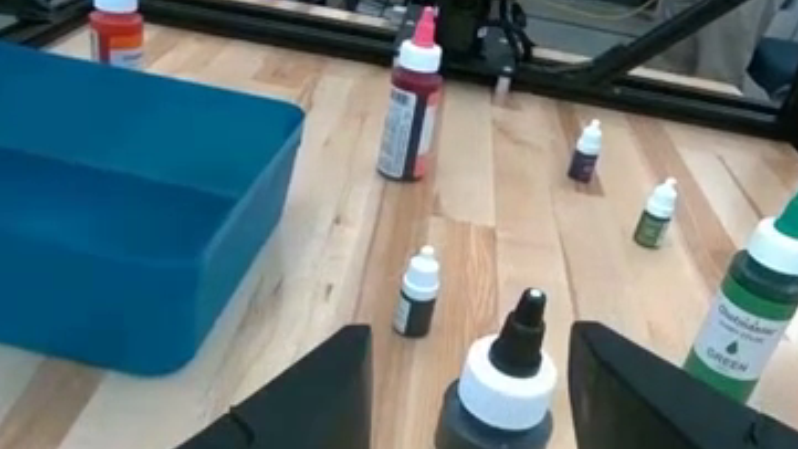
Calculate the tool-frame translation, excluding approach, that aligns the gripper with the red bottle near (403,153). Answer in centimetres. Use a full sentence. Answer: Move the gripper 1.8 centimetres to the left and 6.5 centimetres down.
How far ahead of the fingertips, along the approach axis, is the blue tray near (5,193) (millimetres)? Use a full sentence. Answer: Moving straight along its axis, the tool tip reaches the level of the blue tray near (5,193) after 300 millimetres.
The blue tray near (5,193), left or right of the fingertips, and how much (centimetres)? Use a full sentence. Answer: To line the gripper up with the blue tray near (5,193), it needs to move 24.8 centimetres to the left.
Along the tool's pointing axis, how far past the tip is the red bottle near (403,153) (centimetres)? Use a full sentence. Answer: Only counting the approach direction, the red bottle near (403,153) is forward of the fingertip plane by 40.1 centimetres.
